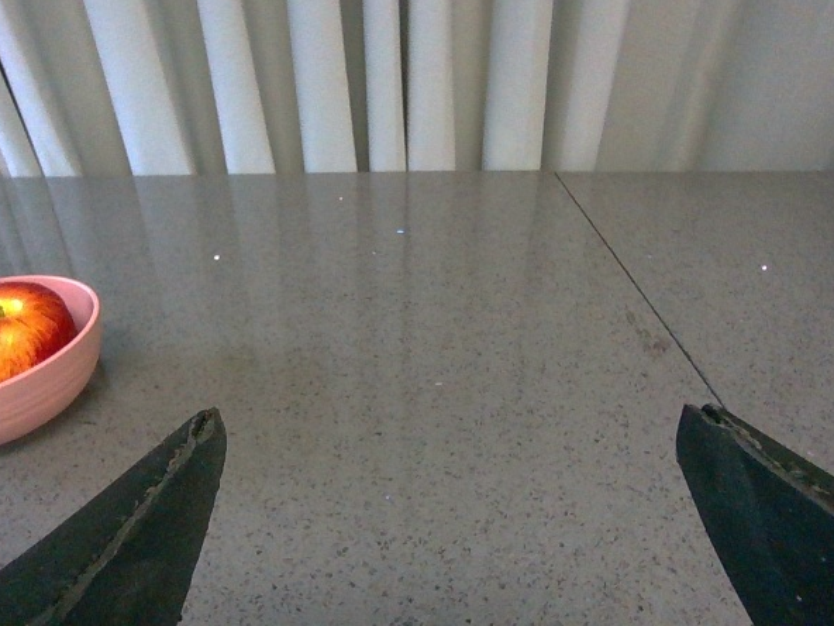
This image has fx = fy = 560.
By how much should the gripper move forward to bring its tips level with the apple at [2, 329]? approximately 7.4 in
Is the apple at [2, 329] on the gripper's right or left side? left
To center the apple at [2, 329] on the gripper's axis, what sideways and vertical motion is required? left 9.0 in / down 4.2 in
